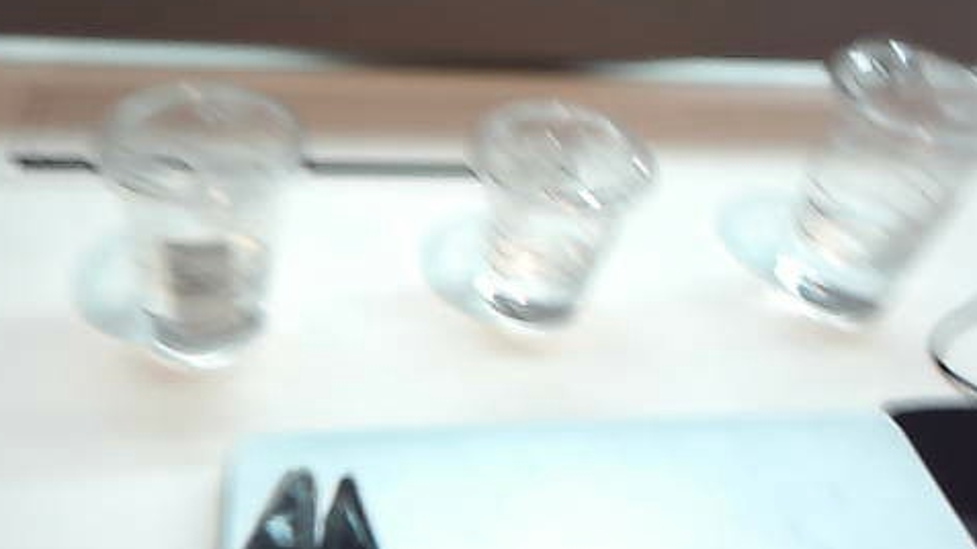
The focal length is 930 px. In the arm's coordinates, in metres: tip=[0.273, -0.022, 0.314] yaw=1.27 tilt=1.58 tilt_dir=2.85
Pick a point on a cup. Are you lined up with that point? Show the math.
Cup: pixel (199, 156)
Where the gripper would land, going straight down: below the image
Offset right in the image ≈ -0.087 m
Offset up in the image ≈ 0.309 m
Image right, in the arm's axes = (cos(yaw), sin(yaw)) = (cos(1.27), sin(1.27)) = (0.296, 0.955)
Image up, in the arm's axes = (-sin(yaw), cos(yaw)) = (-0.955, 0.296)
Move = offset right × image right + offset up × image up = -0.087 × (0.296, 0.955) + 0.309 × (-0.955, 0.296) = (-0.321, 0.008) m
Goal = tip + move = (0.273, -0.022) + (-0.321, 0.008) = (-0.048, -0.014) m
Distance to move = √((-0.321)² + 0.008²) = 0.321 m
Lined up (within 0.02 m)? 0.321 ≥ 0.02, so no
